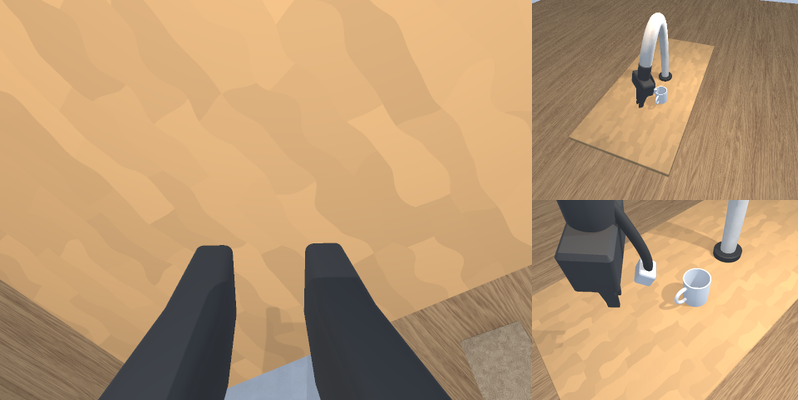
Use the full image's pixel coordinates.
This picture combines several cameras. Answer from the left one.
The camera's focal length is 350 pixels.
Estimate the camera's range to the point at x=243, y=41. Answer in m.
0.201 m from the camera.

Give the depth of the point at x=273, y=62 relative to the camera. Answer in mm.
Depth: 205 mm.

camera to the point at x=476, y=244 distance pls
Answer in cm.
Around 25.4 cm.

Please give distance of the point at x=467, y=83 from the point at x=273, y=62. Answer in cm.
Close to 11.1 cm.

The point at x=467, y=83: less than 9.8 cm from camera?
no

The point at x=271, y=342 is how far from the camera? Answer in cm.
33.9 cm.

